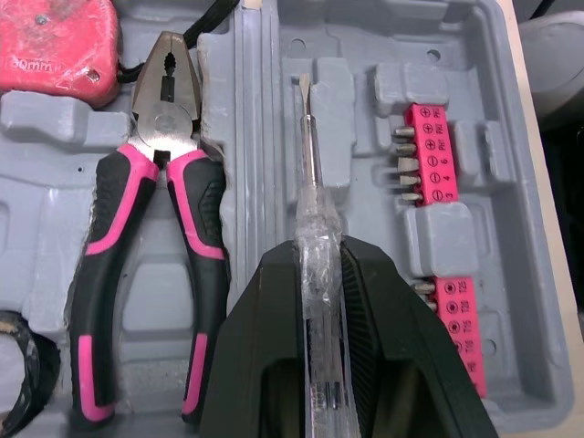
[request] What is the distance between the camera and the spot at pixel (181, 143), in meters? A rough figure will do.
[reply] From where the picture was taken, the spot at pixel (181, 143) is about 0.14 meters away.
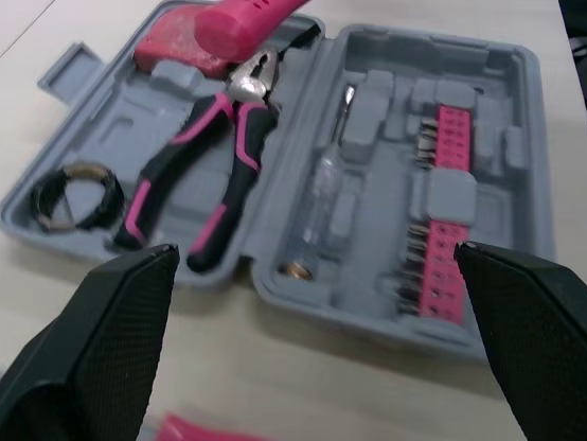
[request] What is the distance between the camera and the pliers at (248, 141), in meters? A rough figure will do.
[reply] From where the picture was taken, the pliers at (248, 141) is about 0.21 meters away.
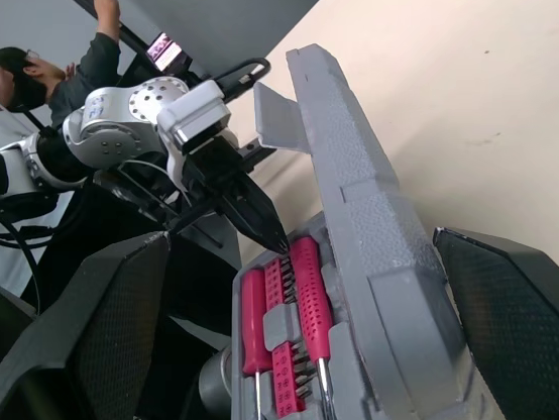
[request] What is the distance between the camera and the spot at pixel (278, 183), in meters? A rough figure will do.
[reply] From where the picture was taken, the spot at pixel (278, 183) is about 0.42 meters away.
